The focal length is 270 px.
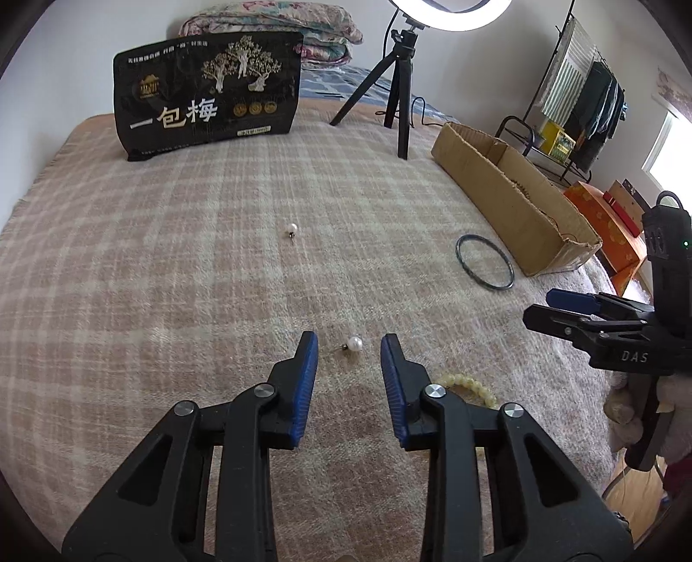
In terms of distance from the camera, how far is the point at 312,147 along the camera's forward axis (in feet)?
1.009

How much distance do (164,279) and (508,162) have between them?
528 millimetres

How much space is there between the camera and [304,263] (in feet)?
0.617

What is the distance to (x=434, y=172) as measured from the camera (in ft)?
1.123

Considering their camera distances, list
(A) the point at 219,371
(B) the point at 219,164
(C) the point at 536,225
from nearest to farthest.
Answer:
(A) the point at 219,371, (C) the point at 536,225, (B) the point at 219,164

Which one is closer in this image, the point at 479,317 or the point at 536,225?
the point at 479,317

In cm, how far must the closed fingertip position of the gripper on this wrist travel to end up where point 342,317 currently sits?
3.8

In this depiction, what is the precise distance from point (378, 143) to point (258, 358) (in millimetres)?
344

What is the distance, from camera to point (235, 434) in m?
0.050

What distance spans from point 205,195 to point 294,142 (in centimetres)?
15.3

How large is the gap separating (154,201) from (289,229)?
13.7cm

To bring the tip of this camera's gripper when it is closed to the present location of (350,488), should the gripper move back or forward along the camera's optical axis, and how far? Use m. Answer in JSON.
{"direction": "back", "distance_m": 0.026}

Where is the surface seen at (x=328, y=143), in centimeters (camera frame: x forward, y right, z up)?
(32.5, -2.4, 17.2)

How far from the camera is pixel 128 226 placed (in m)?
0.167

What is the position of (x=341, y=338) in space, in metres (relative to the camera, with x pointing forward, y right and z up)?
(0.158, -0.003, -0.039)

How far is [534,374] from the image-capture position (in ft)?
0.556

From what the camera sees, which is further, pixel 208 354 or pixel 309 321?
pixel 309 321

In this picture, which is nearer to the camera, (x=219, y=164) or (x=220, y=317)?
(x=220, y=317)

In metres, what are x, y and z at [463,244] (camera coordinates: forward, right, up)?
(0.247, 0.116, 0.029)

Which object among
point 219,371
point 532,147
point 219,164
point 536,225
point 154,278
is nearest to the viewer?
point 219,371

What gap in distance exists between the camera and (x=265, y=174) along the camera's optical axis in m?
0.249

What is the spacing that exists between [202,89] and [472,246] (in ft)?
1.150

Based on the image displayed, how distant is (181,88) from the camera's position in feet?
0.673

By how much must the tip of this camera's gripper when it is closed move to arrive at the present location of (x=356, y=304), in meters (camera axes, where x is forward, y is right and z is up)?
(0.045, 0.006, 0.014)

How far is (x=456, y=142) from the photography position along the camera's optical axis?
0.308 meters

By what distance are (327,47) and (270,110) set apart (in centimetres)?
88.8

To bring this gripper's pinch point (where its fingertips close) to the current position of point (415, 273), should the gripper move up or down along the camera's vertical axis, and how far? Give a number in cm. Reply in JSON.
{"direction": "up", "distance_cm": 3.5}
